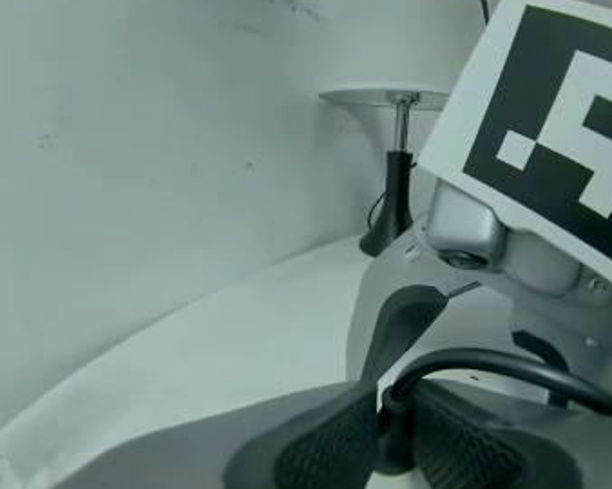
Question: Judging from the image, how far is point 375,64 from point 363,334 (metres)?
Answer: Straight line: 0.229 metres.

Question: what depth is point 306,129 at
Answer in metres.
Answer: Its depth is about 0.346 metres.

Question: Which is further off, point 363,334 or point 375,64?
Answer: Point 375,64 is more distant.

Question: Compare the depth of point 292,86 and point 417,348; which is closer to the camera?
Answer: Point 417,348.

Question: Determine whether point 554,167 or point 250,245 is closer to the camera.
Answer: It's point 554,167.

